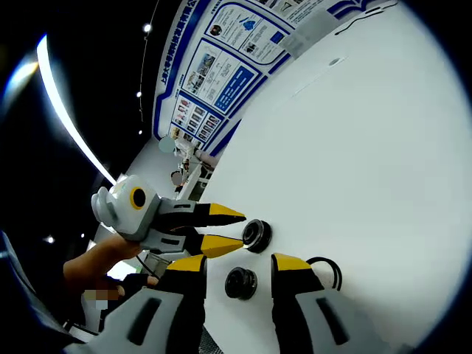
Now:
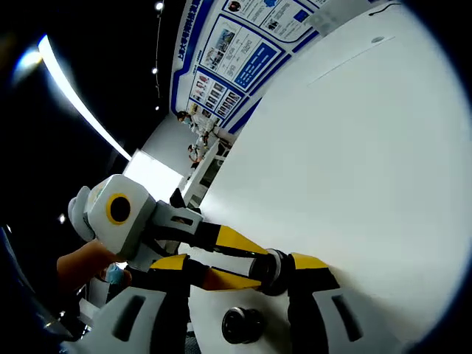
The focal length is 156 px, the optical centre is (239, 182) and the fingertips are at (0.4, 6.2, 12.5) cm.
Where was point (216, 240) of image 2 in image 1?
[209, 212]
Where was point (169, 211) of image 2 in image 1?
[171, 202]
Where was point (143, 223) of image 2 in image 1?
[153, 212]
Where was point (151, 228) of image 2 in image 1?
[158, 218]
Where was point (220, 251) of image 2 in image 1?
[212, 223]
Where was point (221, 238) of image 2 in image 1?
[212, 210]
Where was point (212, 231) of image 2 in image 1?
[205, 208]
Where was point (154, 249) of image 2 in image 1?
[161, 231]
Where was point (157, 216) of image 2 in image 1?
[162, 208]
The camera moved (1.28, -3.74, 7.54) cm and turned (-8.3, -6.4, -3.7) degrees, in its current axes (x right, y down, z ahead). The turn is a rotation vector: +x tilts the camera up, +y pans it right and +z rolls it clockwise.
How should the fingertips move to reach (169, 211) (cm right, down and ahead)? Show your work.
Same point in image 1: (171, 202)
Lens distortion: small
Corrected for the turn = (171, 202) rotated by (8.3, 6.4, 3.7) degrees = (191, 175)
Parallax in y = 175 - 211 = -36 px
Pixels from centre = 175 - 182 = -7 px
Depth = (focal length · move down - pixels from centre · move ahead) / parallax = (156 · (-3.74) - (-7) · 7.54) / (-36) = (-583.44 - (-52.78)) / (-36) = -530.66 / (-36) = 14.7 cm
Right of the camera ≈ -7.2 cm
Down from the camera ≈ 3.0 cm
Offset = (right, down, depth) - fingertips = (-7.2, 3.0, 14.7) - (0.4, 6.2, 12.5) = (-7.6, -3.2, 2.2) cm
Is that point where the fingertips would close? no
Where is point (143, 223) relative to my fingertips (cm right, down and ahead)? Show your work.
Same point in image 1: (153, 212)
Lens distortion: too large to triangulate
Depth ≈ 13.1 cm
Right of the camera ≈ -9.5 cm
Down from the camera ≈ 4.1 cm
Offset = (right, down, depth) - fingertips = (-9.5, 4.1, 13.1) - (0.4, 6.2, 12.5) = (-9.9, -2.1, 0.6) cm
Is that point where the fingertips would close? no
